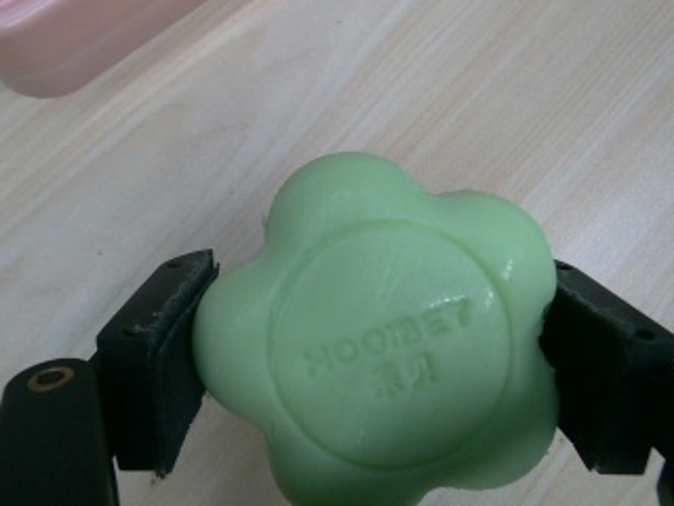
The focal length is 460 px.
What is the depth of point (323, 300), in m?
0.074
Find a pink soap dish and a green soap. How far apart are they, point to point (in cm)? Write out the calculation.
Pink soap dish: at (47, 43), depth: about 13.5 cm
Green soap: at (367, 332), depth: about 7.3 cm
Difference across the image: about 11.6 cm
Depth difference = 13.5 - 7.3 = 6.2 cm
Distance = sqrt(difference across the image^2 + depth difference^2) = sqrt(11.6^2 + 6.2^2) = 13.2 cm
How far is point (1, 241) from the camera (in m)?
0.149
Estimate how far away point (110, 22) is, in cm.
14.3
